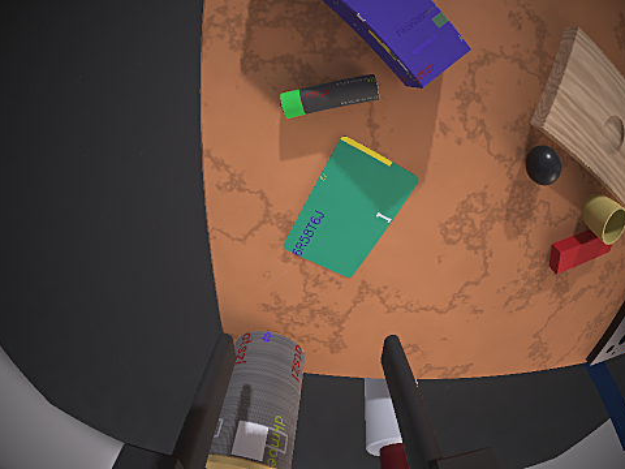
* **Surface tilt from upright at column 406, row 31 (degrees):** 90
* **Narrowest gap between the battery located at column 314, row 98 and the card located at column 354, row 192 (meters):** 0.02
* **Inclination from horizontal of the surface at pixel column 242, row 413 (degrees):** 90
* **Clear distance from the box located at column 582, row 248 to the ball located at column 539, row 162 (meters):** 0.06
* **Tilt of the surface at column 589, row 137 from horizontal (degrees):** 0
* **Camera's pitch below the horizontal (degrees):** 60
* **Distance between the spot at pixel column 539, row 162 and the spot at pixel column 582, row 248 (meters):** 0.10
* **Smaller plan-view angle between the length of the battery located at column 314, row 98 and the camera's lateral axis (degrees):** 13
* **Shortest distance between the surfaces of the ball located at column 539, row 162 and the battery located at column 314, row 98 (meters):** 0.10
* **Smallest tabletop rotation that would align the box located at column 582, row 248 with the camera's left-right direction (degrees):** 20
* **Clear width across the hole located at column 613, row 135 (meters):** 0.03
